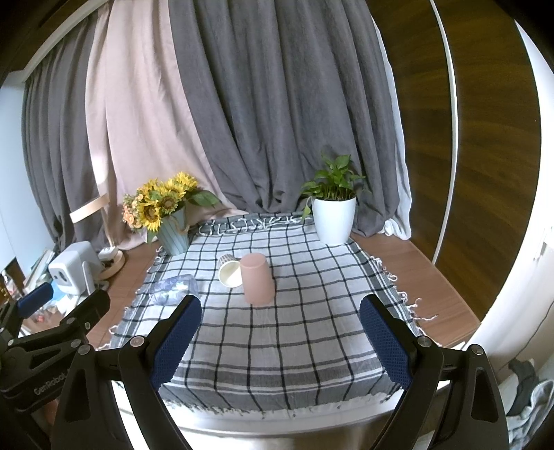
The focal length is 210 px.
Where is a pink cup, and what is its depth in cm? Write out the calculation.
Position in the image: (258, 285)
Edges: (242, 281), (272, 276)
Size in the image = √((272 - 242)² + (281 - 276)²) = 30 px
Actual size ≈ 6.5 cm
Depth = focal length · actual size / size in the image = 210 · 6.5 / 30 = 45.5 cm
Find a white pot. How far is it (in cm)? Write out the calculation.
Position in the image: (333, 217)
Edges: (314, 222), (353, 221)
Size in the image = √((353 - 314)² + (222 - 221)²) = 39 px
Actual size ≈ 12.0 cm
Depth = focal length · actual size / size in the image = 210 · 12.0 / 39 = 64.6 cm
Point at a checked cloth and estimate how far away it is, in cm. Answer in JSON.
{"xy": [303, 350], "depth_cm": 35.5}
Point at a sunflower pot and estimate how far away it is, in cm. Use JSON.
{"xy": [172, 233], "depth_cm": 65.1}
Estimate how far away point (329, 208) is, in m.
0.59
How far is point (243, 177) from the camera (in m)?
0.72
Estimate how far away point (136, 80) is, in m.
0.48
